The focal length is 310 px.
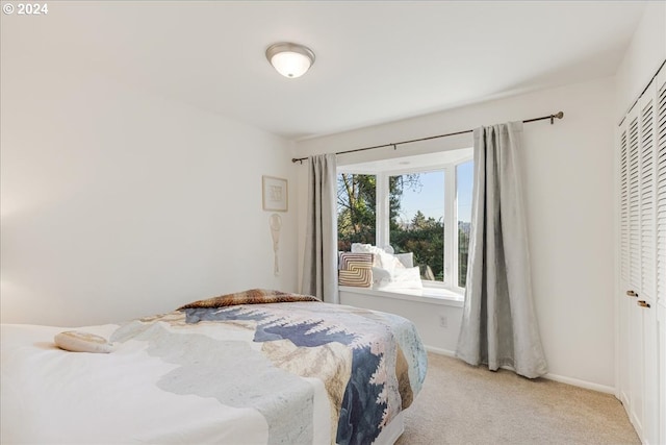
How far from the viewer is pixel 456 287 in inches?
135

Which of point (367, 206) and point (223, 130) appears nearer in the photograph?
point (223, 130)

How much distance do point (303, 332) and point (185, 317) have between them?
865 mm

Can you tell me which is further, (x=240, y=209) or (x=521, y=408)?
(x=240, y=209)

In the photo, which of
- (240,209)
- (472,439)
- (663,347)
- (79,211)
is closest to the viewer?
(663,347)

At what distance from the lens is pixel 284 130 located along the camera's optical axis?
11.9ft

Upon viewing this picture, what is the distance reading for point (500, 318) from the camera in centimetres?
267

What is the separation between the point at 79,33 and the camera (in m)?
1.79

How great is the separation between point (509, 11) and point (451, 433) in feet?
7.81

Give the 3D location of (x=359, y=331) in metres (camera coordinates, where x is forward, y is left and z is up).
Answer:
(1.71, -0.14, -0.60)

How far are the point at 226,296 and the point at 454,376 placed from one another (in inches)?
77.0

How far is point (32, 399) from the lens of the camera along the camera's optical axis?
0.93 meters

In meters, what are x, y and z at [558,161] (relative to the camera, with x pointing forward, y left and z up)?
(2.48, -1.79, 0.49)

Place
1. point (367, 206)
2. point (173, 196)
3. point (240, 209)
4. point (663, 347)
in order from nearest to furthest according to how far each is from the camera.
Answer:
point (663, 347) → point (173, 196) → point (240, 209) → point (367, 206)

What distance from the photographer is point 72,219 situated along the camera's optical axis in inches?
84.6

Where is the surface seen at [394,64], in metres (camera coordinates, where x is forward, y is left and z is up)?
(2.13, -0.42, 1.08)

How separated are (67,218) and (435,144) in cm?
305

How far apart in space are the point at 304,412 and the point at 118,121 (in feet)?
8.08

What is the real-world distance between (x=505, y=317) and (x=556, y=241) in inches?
29.3

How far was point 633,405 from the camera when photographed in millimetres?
1909

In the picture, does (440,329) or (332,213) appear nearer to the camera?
(440,329)

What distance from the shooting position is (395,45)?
1912 mm

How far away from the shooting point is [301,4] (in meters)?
1.57
